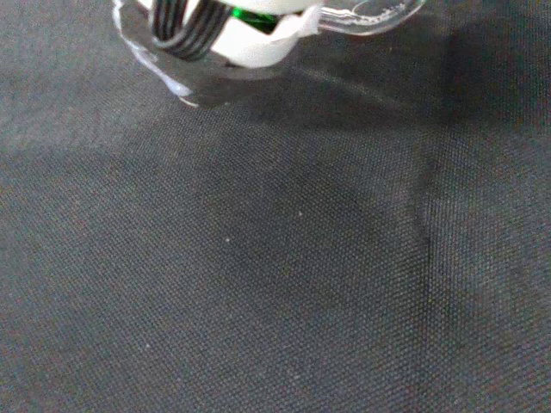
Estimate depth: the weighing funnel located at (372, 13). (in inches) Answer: 5.9 in
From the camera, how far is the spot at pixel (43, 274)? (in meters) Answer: 0.122 m
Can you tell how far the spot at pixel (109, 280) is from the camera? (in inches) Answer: 4.7 in
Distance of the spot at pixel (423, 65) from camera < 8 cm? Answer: No
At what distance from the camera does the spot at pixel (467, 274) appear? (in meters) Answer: 0.106 m
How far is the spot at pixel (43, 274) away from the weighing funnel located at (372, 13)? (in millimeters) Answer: 110 mm
